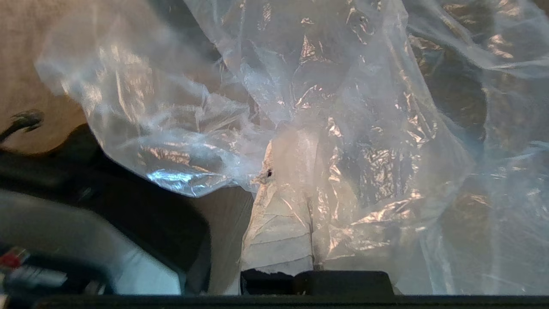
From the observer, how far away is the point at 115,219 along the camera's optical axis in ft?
1.187

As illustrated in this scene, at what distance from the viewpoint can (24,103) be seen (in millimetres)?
553

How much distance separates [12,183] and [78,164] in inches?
4.00

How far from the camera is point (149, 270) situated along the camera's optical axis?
395 mm

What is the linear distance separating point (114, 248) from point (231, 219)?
0.314 meters

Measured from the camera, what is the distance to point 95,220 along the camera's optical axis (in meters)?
0.352

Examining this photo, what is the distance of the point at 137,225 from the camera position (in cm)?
38.7

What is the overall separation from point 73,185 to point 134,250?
122mm

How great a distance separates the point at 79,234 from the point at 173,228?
12.9cm

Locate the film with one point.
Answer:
(343,107)

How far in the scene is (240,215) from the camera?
0.651m

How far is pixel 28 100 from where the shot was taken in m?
0.550

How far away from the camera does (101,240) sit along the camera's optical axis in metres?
0.366

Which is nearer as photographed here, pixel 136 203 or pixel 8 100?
pixel 136 203

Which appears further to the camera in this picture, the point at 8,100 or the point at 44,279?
the point at 8,100

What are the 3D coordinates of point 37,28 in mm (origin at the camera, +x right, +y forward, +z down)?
(-428, 490, -227)

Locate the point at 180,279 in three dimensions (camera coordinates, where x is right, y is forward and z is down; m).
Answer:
(-0.142, 0.409, 0.187)
